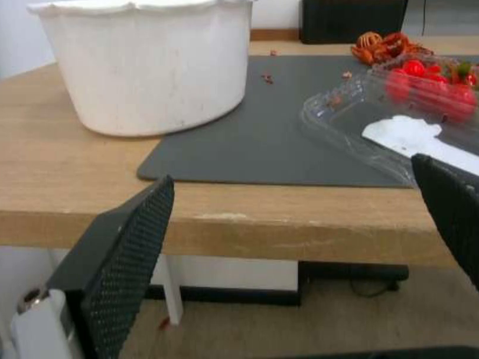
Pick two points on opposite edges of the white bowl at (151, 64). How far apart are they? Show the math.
Real span ≈ 17.8 cm
Opposite edges: (60, 70), (247, 59)
Span in the image = √((247 − 60)² + (70 − 59)²) = 187 px
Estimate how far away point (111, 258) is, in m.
0.077
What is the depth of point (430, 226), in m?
0.164
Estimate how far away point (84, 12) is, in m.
0.214
